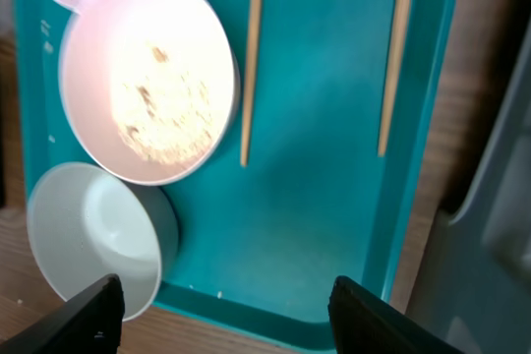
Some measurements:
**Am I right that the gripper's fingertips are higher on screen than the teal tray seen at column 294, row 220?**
No

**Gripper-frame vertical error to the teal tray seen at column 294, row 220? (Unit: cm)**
4.8 centimetres down

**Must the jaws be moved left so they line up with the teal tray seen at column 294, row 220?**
No

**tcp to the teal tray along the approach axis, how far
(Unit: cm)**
11.4 centimetres

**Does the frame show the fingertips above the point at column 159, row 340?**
Yes

